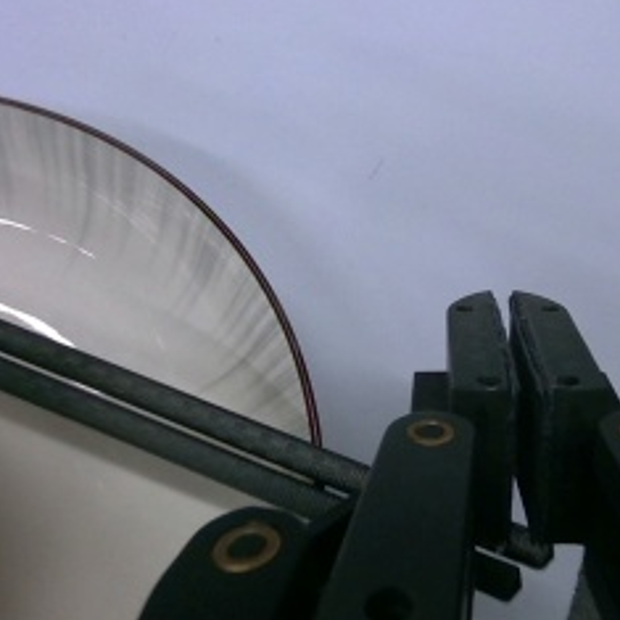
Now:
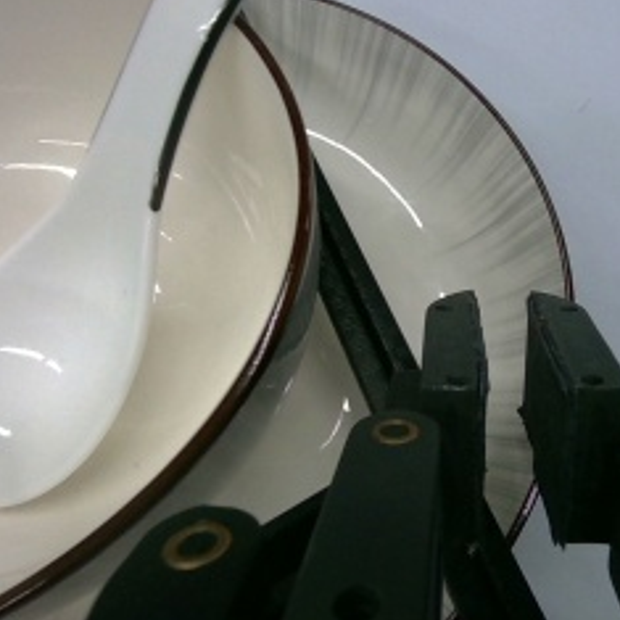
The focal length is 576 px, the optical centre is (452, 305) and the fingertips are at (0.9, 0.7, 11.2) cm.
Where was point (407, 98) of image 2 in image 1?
[130, 209]
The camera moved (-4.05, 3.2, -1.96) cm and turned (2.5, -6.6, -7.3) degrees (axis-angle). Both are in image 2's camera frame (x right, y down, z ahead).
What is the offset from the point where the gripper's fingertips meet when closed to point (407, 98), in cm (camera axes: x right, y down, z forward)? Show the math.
Same point in image 1: (130, 209)
Lens distortion: small
With the camera's turn undone = (130, 209) rotated by (-2.5, 6.6, 7.3) degrees = (226, 205)
Shift in x = 226 - 407 = -181 px
Pixels from centre = 226 - 452 = -226 px
Depth = (focal length · move right - pixels from centre · move ahead) / shift = (576 · (-4.05) - (-226) · (-1.96)) / (-181) = (-2332.8 - 442.96) / (-181) = -2775.76 / (-181) = 15.3 cm
Right of the camera = (x - centre x) · depth / focal length = (407 - 452) · 15.3 / 576 = -1.2 cm
Down from the camera = (y - centre y) · depth / focal length = (98 - 305) · 15.3 / 576 = -5.5 cm
Offset = (right, down, depth) - fingertips = (-1.2, -5.5, 15.3) - (0.9, 0.7, 11.2) = (-2.1, -6.2, 4.1) cm
Is that point where the fingertips would close? no
